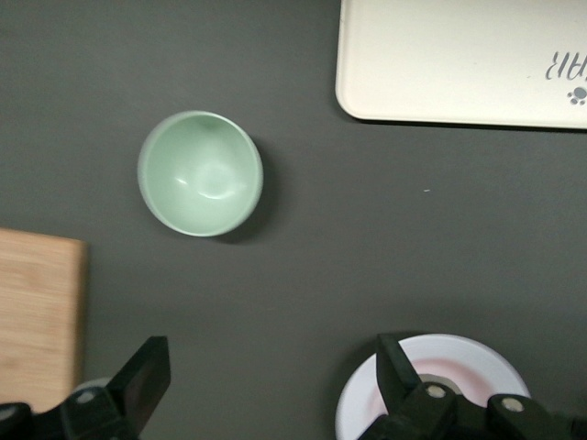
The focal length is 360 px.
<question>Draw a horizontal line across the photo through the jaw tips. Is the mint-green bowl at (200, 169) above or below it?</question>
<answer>above</answer>
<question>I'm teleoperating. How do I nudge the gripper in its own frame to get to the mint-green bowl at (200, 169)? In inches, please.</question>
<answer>left: 4.2 inches, then up: 4.1 inches, then forward: 11.0 inches</answer>
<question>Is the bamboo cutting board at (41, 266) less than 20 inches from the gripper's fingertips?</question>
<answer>yes</answer>
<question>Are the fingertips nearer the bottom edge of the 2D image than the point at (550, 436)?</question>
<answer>no</answer>
